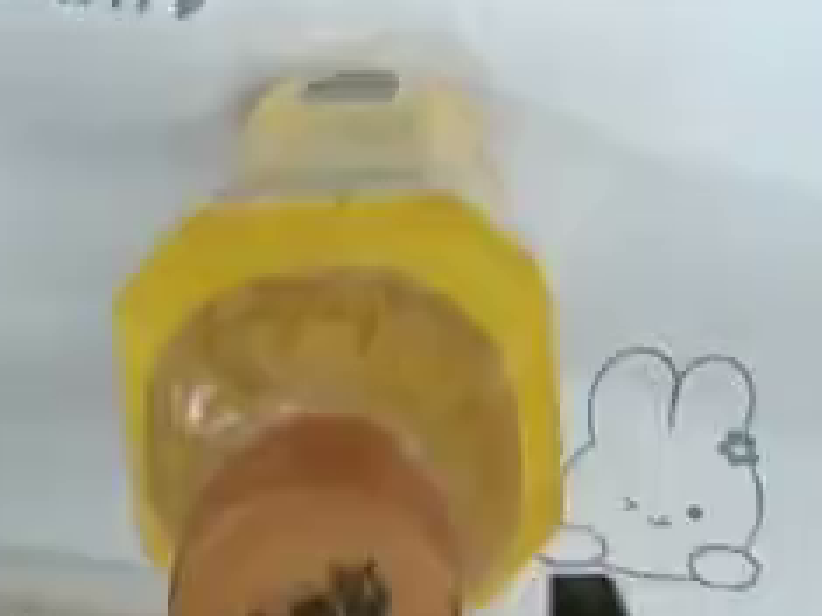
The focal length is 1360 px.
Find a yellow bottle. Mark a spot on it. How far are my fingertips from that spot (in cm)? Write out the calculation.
Where the fingertips would meet: pixel (266, 614), depth: about 15.6 cm
Yellow bottle: pixel (341, 327), depth: about 17.0 cm
Forward = object depth - fingertip depth = 17.0 - 15.6 = 1.4 cm
Right of the fingertips: about 0.9 cm
Down from the fingertips: about -3.1 cm
Straight-line distance = sqrt(forward^2 + right^2 + down^2) = sqrt(1.4^2 + 0.9^2 + (-3.1)^2) = 3.5 cm
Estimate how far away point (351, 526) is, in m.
0.14
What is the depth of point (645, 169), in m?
0.34
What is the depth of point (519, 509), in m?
0.18
